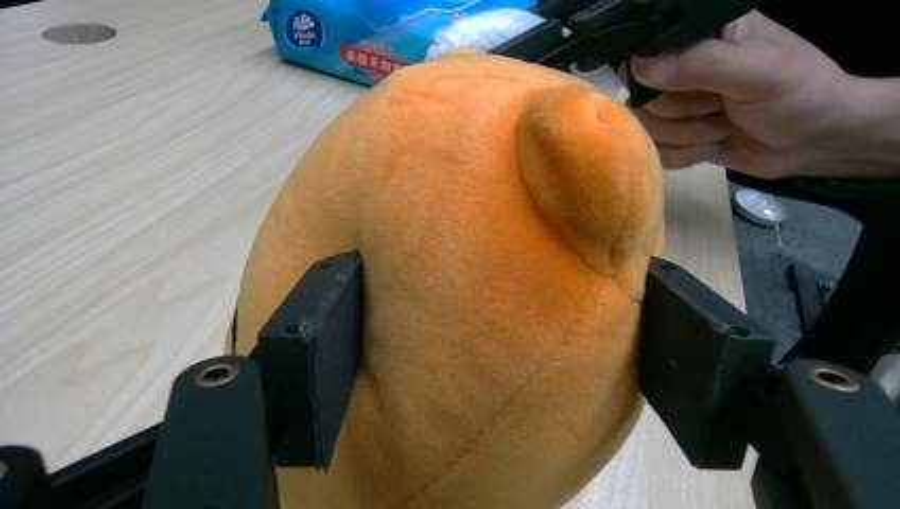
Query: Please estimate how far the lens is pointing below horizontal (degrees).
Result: 43°
